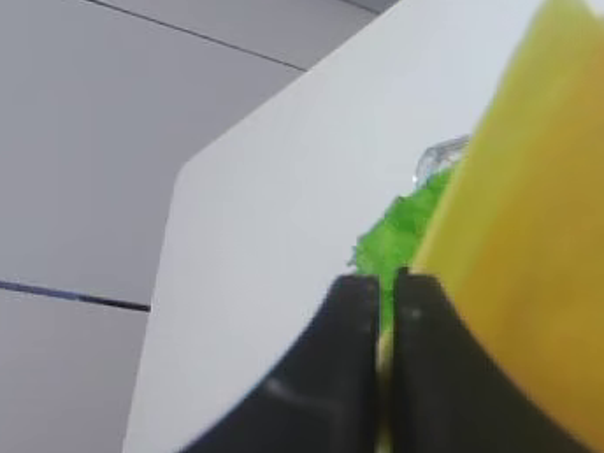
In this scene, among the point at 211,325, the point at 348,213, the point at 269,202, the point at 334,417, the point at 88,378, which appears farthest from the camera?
the point at 88,378

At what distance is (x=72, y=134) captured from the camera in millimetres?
1188

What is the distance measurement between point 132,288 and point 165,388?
16.87 inches

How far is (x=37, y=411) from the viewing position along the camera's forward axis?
1121mm

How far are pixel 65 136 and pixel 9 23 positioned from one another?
0.165 meters

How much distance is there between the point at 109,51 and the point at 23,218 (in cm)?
26.1

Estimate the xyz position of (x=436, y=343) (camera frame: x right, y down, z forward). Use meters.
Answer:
(0.015, 0.013, 0.095)

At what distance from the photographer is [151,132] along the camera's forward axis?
123.6cm

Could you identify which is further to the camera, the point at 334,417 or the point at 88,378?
the point at 88,378

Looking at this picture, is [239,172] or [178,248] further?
[178,248]

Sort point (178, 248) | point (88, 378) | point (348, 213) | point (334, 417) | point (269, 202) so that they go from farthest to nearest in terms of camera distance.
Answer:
point (88, 378) → point (178, 248) → point (269, 202) → point (348, 213) → point (334, 417)

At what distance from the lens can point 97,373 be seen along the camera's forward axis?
3.806 ft

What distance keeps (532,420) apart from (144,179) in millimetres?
1171

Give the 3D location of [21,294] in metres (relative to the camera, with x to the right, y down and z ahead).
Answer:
(-0.348, 0.083, 1.134)

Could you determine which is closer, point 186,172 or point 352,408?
point 352,408

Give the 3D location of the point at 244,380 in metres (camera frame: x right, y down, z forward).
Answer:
(-0.039, 0.108, 0.622)

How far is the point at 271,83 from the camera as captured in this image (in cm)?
133.3

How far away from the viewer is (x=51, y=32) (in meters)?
1.197

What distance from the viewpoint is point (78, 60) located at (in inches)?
47.51

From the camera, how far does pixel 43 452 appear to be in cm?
111.8

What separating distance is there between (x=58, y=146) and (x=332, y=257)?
28.95 inches

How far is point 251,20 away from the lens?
1.332 m

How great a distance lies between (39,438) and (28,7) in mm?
560
